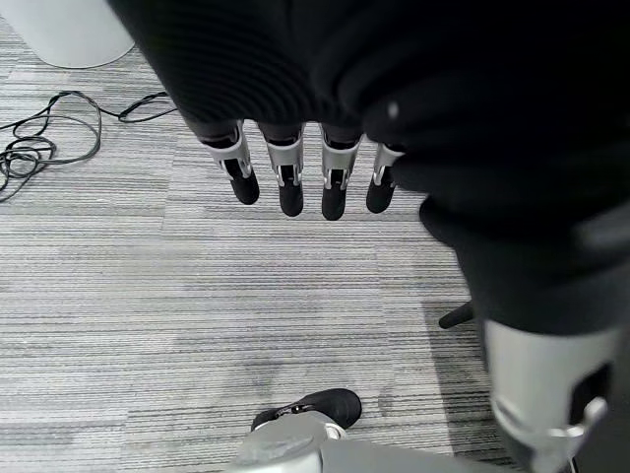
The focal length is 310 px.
the spot at pixel <113, 66> distance from lens (centimeters) = 73.9
the spot at pixel <111, 338> distance from lens (centimeters) = 51.8
the spot at pixel <457, 426> distance from lens (centimeters) = 52.3
the spot at pixel <49, 384> distance from lens (centimeters) = 48.4
the spot at pixel <88, 119> distance from lens (centimeters) = 67.0
